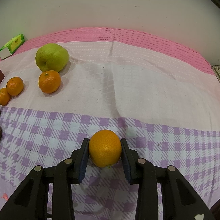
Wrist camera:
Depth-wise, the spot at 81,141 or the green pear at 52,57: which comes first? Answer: spot at 81,141
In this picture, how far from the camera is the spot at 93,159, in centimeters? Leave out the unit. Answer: 9.6
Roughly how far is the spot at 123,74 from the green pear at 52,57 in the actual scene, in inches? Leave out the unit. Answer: 5.2
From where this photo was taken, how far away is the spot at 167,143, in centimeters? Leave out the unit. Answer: 13.1
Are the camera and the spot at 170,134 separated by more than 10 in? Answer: no
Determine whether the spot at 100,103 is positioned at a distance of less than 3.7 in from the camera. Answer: no
